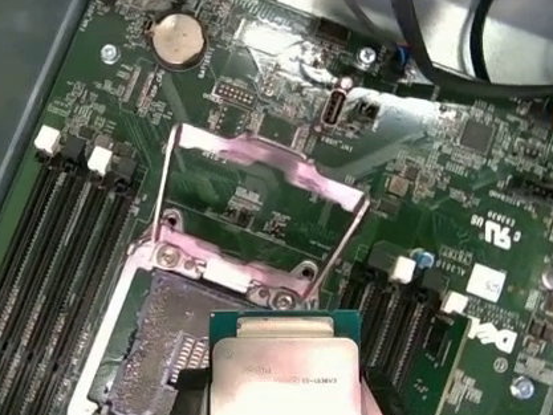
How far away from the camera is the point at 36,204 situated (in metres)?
0.195

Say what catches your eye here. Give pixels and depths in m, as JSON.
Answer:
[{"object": "cpu cover", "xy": [288, 161], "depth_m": 0.204}]

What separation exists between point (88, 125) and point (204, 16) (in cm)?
6.3

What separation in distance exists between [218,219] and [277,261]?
0.092 ft

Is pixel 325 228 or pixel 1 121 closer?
pixel 1 121

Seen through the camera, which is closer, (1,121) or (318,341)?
(318,341)

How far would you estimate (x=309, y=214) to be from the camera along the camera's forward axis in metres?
0.204

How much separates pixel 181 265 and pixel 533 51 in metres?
0.173

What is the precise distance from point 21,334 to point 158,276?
0.056m

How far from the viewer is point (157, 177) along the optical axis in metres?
0.201

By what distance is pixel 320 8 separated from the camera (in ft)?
0.721

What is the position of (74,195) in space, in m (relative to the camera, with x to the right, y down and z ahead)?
(-0.076, -0.005, 0.196)

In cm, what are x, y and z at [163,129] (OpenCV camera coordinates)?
(-4.4, -3.0, 20.2)

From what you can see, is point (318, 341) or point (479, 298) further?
point (479, 298)

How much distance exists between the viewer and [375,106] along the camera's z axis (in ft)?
0.661

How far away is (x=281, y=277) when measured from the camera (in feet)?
0.648

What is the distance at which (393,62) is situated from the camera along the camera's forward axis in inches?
7.66

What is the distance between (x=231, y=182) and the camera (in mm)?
203
